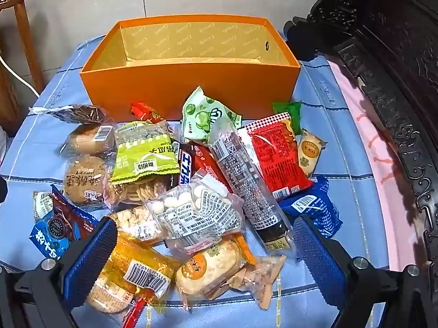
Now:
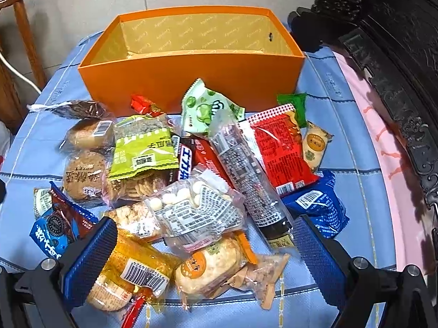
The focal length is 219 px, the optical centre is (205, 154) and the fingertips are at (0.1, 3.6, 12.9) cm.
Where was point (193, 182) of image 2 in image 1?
[194, 186]
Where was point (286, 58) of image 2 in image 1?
[282, 68]
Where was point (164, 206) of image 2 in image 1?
[166, 209]
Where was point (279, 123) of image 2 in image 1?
[276, 130]
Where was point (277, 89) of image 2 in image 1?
[273, 97]
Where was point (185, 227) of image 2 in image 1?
[187, 229]
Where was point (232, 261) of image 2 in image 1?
[232, 262]
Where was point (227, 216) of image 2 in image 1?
[227, 218]
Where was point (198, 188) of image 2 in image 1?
[199, 192]
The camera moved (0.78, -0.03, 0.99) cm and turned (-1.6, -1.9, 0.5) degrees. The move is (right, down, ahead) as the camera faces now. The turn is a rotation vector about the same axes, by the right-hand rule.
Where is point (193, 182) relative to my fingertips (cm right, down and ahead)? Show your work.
Same point in image 1: (194, 186)
Lens distortion: small
Without the rotation = (194, 186) rotated by (1.6, 1.9, -0.5) degrees = (202, 180)
Shift in x = 202 - 193 = 9 px, too small to triangulate
Depth ≈ 20.4 cm
Right of the camera = (x - centre x) · depth / focal length = (193 - 205) · 20.4 / 219 = -1.1 cm
Down from the camera = (y - centre y) · depth / focal length = (182 - 154) · 20.4 / 219 = 2.6 cm
From the fingertips = (right, down, depth) - fingertips = (-1.1, 2.6, 20.4) - (0.1, 3.6, 12.9) = (-1.2, -1.0, 7.5) cm
Between the fingers? no
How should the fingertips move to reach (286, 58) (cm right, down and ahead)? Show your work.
Same point in image 1: (282, 68)
Lens distortion: too large to triangulate
Depth ≈ 26.2 cm
Right of the camera ≈ 11.0 cm
Down from the camera ≈ -13.1 cm
From the fingertips = (right, down, depth) - fingertips = (11.0, -13.1, 26.2) - (0.1, 3.6, 12.9) = (10.9, -16.7, 13.3) cm
Between the fingers? no
